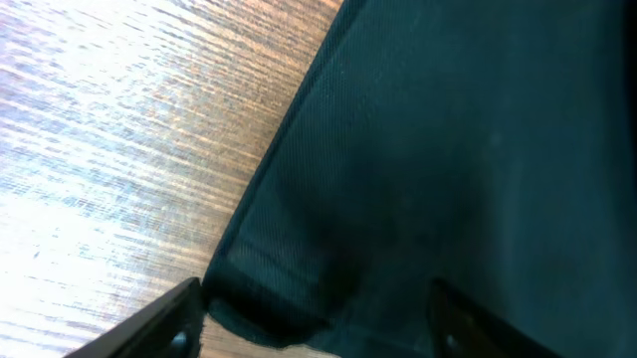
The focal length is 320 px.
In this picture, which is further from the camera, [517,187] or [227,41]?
[517,187]

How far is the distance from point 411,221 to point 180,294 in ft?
0.25

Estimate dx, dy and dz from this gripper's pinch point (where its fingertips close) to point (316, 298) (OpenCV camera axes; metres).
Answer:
(0.000, 0.008, 0.017)

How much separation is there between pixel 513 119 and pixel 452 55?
0.108 feet

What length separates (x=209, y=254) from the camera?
105mm

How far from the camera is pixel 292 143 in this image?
0.331ft

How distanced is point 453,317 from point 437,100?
6.6 centimetres

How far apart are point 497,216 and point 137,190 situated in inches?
4.86

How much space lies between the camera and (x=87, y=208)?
0.313 ft

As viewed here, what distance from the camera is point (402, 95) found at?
0.340 feet

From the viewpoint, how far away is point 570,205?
0.411ft

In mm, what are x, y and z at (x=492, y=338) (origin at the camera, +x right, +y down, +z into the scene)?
(33, 31, 62)

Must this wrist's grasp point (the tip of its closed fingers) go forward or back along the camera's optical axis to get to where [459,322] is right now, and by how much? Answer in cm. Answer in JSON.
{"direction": "back", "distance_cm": 2.0}

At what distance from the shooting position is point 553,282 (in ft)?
0.43

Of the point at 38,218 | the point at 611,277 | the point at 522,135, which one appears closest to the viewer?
the point at 38,218

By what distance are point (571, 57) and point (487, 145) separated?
43 millimetres

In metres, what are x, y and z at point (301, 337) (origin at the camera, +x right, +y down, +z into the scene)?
(-0.006, 0.056, 0.114)

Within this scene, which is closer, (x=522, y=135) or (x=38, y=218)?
(x=38, y=218)

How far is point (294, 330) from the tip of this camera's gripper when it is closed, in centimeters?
2.8

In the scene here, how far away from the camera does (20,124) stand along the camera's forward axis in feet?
0.29

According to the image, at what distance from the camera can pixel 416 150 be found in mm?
108

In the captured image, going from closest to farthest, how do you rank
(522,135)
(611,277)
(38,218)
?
(38,218) < (522,135) < (611,277)

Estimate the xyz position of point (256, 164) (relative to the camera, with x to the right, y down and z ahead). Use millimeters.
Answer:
(-20, -5, 102)

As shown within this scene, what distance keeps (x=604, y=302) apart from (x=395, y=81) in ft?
0.45

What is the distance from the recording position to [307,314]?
4.43 inches

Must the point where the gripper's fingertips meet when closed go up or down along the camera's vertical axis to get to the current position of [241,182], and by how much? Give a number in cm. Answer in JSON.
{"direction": "up", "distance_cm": 3.3}
